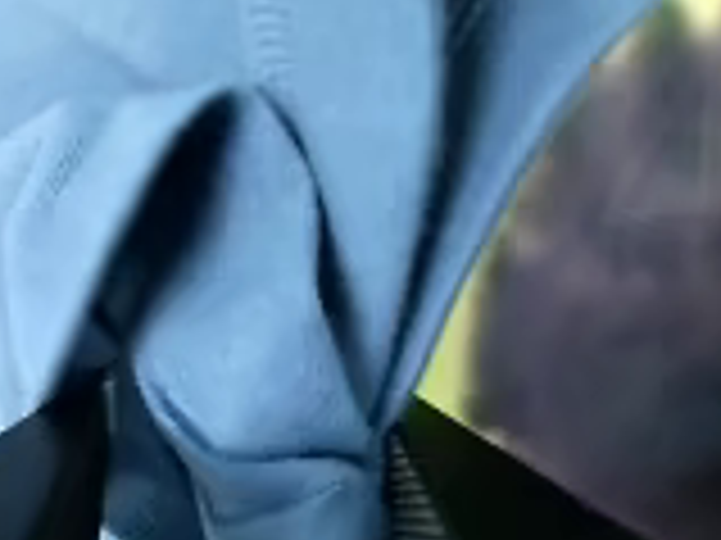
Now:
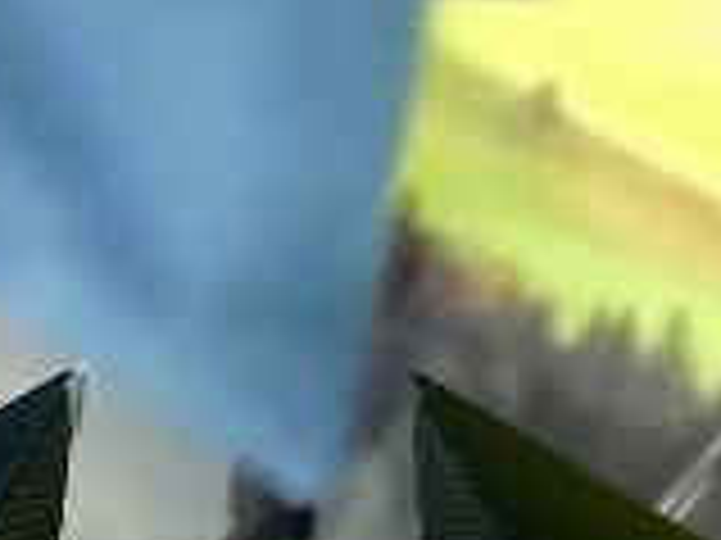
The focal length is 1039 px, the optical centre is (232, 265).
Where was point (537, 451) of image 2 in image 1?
on the gripper
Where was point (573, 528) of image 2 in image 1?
on the gripper
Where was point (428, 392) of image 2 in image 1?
on the gripper
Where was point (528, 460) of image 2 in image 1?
on the gripper
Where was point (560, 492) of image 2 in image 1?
on the gripper
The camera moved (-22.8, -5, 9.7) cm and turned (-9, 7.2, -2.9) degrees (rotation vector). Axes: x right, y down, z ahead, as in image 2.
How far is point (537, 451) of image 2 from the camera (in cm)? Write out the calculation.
Same point in image 1: it moves with the camera, so can't triangulate
Depth by eye: about 16.1 cm
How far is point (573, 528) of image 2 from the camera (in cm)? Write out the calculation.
Same point in image 1: it moves with the camera, so can't triangulate
Depth by eye: about 13.5 cm
